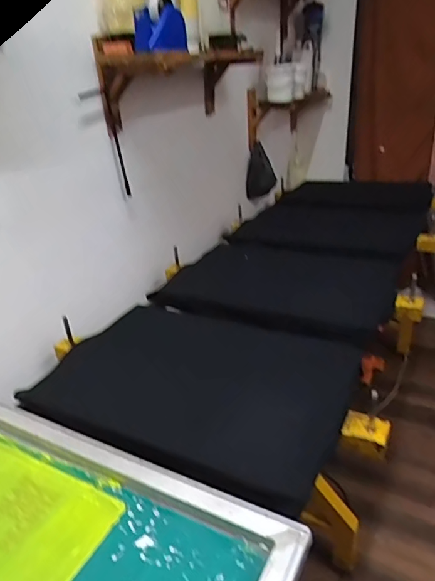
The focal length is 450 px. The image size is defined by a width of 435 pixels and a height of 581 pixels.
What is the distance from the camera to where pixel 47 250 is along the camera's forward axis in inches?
46.52

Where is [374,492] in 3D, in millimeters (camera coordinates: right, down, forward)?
(569, 730, 1618)

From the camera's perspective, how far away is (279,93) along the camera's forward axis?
1.88 m

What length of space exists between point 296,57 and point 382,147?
588mm

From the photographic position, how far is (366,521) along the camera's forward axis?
153.1cm

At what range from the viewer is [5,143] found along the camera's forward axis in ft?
3.44

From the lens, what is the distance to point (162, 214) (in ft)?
4.85

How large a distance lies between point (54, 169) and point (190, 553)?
3.170 feet

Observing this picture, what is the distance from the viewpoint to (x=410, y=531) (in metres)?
1.50

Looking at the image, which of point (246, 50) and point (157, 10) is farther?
point (246, 50)

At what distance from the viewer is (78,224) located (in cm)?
125.1

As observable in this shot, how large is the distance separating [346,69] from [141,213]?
1.46 m

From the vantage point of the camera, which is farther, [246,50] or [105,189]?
[246,50]

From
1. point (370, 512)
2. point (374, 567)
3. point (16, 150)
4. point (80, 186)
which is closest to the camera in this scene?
point (16, 150)

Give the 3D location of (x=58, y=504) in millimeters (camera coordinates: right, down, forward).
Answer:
(-241, 325, 679)

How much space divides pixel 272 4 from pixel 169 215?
39.45 inches

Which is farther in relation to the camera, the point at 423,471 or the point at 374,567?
the point at 423,471

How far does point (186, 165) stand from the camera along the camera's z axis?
5.550 ft

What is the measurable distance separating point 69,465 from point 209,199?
1250mm

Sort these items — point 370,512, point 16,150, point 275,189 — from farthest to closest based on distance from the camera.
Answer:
point 275,189
point 370,512
point 16,150

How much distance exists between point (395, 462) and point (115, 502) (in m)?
1.40

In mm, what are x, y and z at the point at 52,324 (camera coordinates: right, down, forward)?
(-437, 91, 1187)
